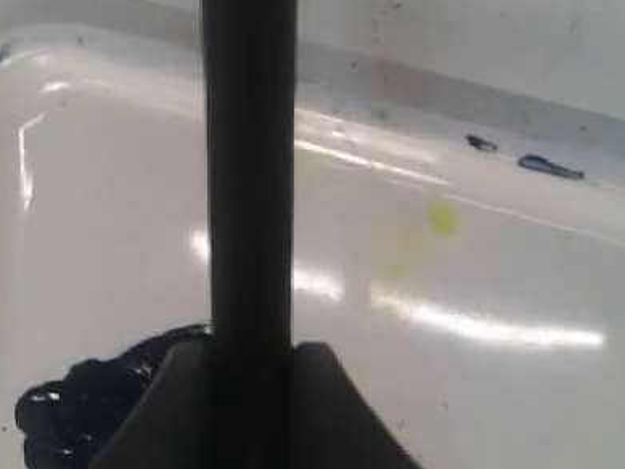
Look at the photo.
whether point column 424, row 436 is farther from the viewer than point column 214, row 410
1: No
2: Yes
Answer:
2
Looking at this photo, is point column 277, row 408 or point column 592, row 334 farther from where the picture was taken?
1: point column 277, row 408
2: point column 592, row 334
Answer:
2
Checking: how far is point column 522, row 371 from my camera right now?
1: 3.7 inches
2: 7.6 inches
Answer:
2
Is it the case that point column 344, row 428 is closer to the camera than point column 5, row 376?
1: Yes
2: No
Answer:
1
